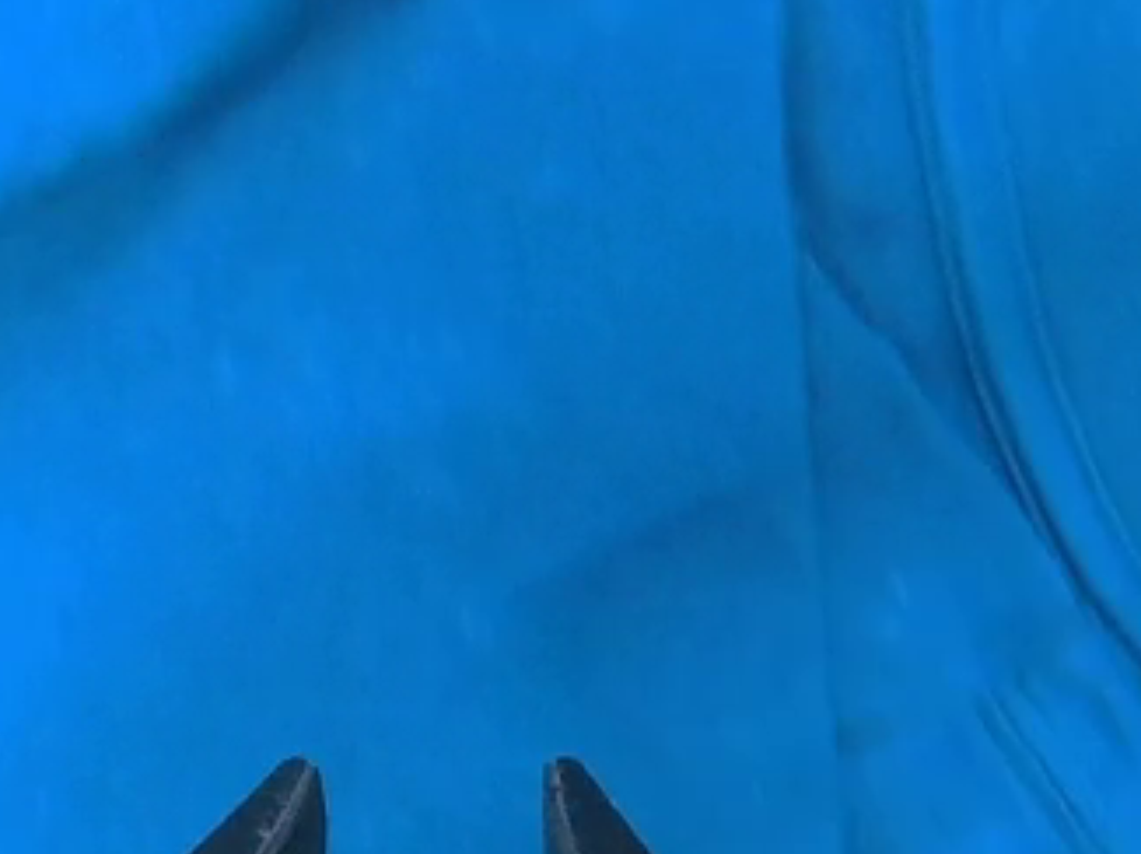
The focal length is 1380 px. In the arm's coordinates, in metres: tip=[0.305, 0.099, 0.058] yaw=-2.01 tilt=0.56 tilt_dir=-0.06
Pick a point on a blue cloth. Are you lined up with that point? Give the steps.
Blue cloth: pixel (404, 397)
Going straight down, the gripper lands at: (503, 659)
Gap right in the picture ≈ -0.012 m
Gap up in the picture ≈ 0.035 m
Picture right, in the arm's axes = (cos(yaw), sin(yaw)) = (cos(-2.01), sin(-2.01)) = (-0.425, -0.905)
Picture up, in the arm's axes = (-sin(yaw), cos(yaw)) = (0.905, -0.425)
Move = gap right * picture right + gap up * picture up = -0.012 * (-0.425, -0.905) + 0.035 * (0.905, -0.425) = (0.037, -0.004) m
Goal = tip + move = (0.305, 0.099) + (0.037, -0.004) = (0.342, 0.095) m
Distance to move = sqrt(0.037^2 + (-0.004)^2) = 0.037 m
Lined up (within 0.02 m)? 0.037 >= 0.02, so no
